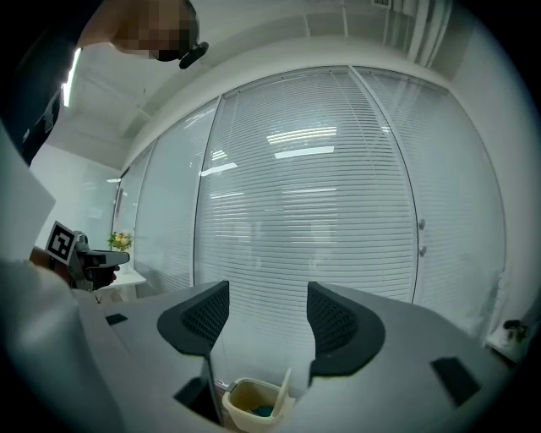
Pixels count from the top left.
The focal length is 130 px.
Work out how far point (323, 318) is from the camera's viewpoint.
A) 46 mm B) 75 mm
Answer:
B
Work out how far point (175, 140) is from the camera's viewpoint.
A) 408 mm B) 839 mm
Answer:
B
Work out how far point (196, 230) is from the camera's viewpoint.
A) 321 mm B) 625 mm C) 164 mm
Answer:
B
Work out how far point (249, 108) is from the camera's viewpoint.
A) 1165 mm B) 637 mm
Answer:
B
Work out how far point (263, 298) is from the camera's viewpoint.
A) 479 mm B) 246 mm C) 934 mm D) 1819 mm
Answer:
A
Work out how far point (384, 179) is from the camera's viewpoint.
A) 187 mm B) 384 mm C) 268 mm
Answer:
B
